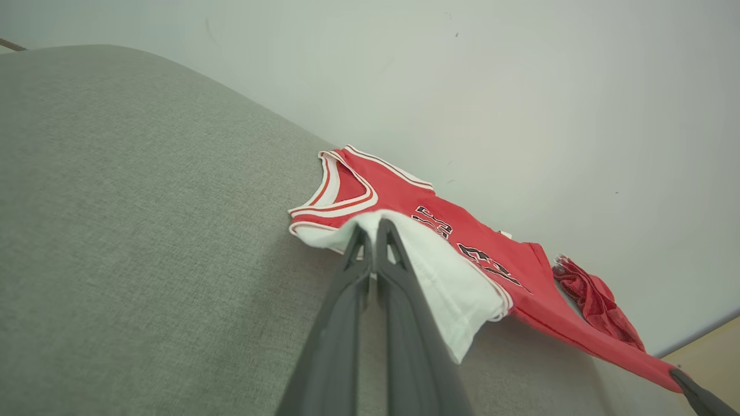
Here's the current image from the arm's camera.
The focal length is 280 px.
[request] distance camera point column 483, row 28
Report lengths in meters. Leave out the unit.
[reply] 0.491
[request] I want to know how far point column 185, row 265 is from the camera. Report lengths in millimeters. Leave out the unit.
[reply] 173
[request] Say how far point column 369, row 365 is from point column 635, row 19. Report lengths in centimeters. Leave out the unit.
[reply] 73.5
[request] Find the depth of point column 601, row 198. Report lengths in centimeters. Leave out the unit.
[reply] 67.4
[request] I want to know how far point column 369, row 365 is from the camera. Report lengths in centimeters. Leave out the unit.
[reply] 18.4
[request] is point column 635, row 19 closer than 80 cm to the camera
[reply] Yep.
